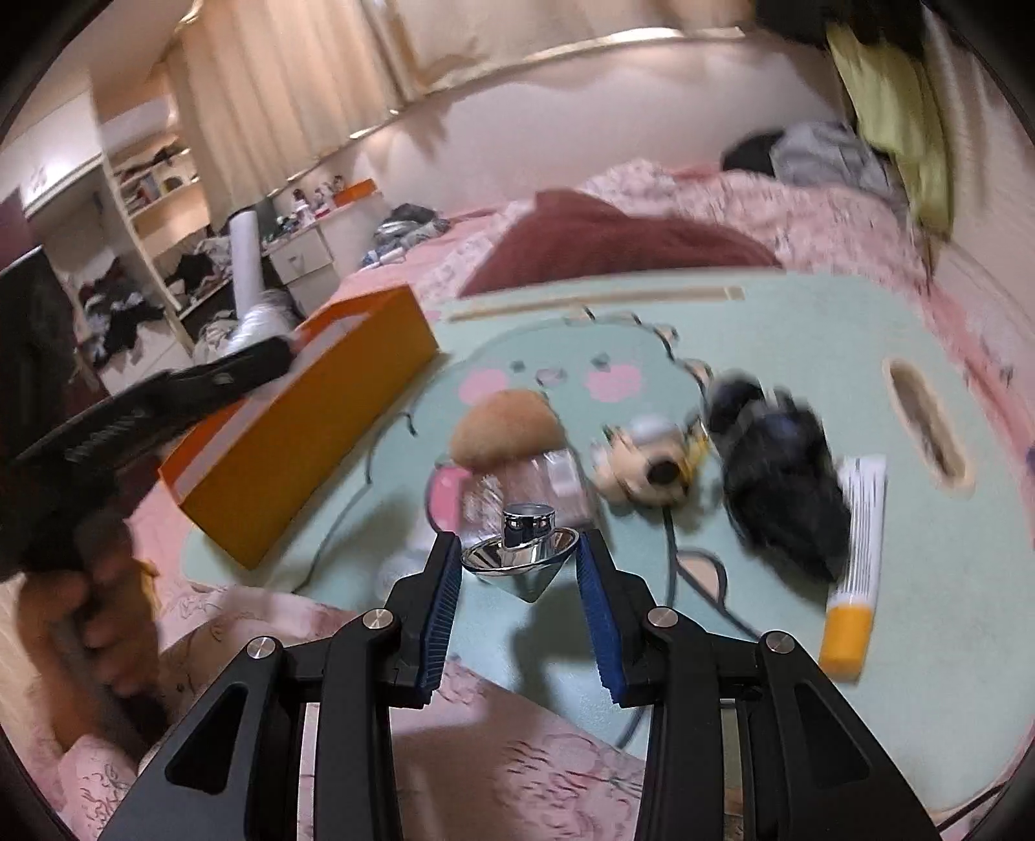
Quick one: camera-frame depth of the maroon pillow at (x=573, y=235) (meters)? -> around 0.367 meters
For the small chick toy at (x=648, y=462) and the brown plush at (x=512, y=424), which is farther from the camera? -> the brown plush
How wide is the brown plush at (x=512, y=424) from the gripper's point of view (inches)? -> around 2.1 inches
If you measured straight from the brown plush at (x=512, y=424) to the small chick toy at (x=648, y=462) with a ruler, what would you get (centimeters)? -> around 7.0 centimeters
